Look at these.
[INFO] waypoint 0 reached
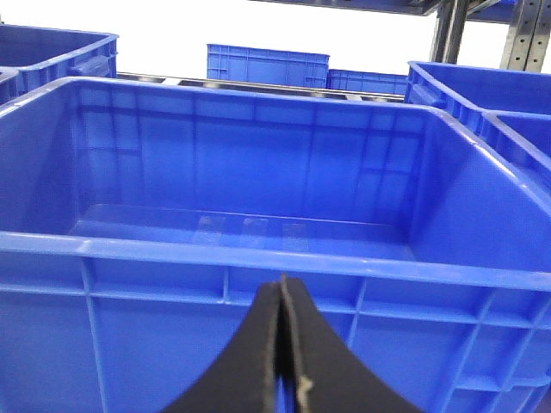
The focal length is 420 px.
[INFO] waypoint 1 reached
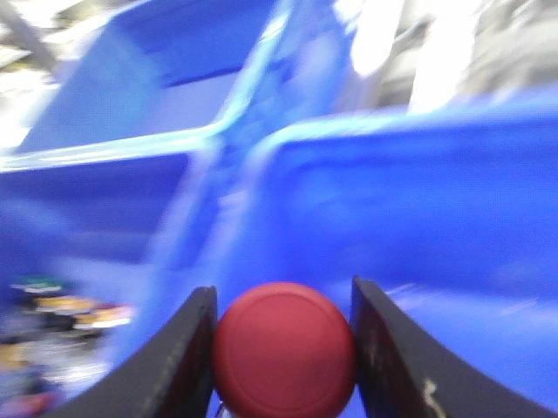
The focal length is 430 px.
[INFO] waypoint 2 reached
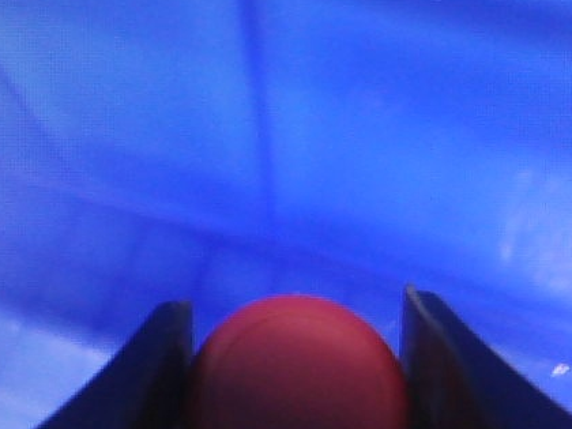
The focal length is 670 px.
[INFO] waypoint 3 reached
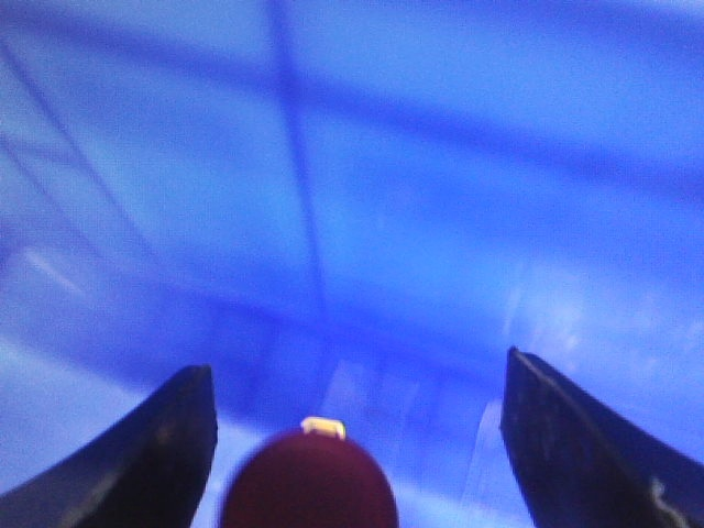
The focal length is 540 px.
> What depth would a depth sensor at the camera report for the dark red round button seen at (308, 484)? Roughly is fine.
It's about 0.12 m away.
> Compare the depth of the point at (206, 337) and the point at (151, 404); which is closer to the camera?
The point at (151, 404), it seems.
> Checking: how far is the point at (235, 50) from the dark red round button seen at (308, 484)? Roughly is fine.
approx 0.09 m
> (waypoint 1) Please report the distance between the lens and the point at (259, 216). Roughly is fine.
Close to 0.31 m.
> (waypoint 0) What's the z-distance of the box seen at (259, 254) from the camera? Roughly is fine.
Close to 0.21 m.
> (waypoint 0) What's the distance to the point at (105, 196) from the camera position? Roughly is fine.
The camera is 0.54 m from the point at (105, 196).
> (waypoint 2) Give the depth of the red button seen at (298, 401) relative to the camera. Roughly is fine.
I'd say 0.10 m.
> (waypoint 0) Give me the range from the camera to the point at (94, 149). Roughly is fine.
Its depth is about 0.51 m.
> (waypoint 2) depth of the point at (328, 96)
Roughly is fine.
The depth is 0.12 m.
